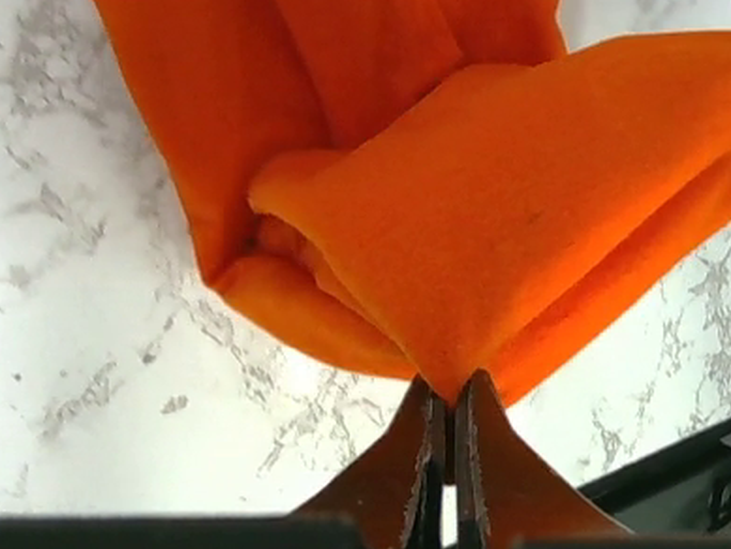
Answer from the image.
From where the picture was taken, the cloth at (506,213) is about 15.7 cm away.
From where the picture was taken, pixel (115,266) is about 28.7 cm away.
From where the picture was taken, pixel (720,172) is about 18.6 cm away.
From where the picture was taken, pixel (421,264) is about 15.3 cm away.
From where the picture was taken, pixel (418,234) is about 16.0 cm away.
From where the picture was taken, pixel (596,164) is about 16.2 cm away.
